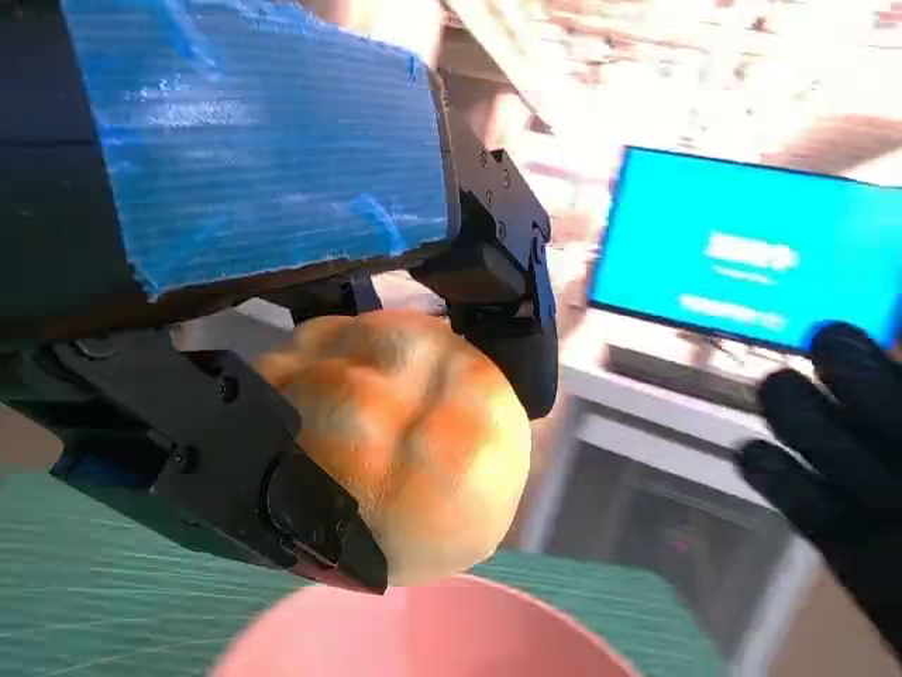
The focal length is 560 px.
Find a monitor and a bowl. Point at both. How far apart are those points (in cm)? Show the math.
Monitor: at (730, 250), depth ≈ 113.5 cm
Bowl: at (465, 626), depth ≈ 30.2 cm
Gap in the image plane ≈ 66.8 cm
Depth gap = 113.5 - 30.2 = 83.3 cm
Straight-line distance = √(gap in the image plane² + depth gap²) = √(66.8² + 83.3²) = 106.8 cm
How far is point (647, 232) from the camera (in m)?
1.173
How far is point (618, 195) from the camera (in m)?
1.179
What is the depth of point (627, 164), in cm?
116.3
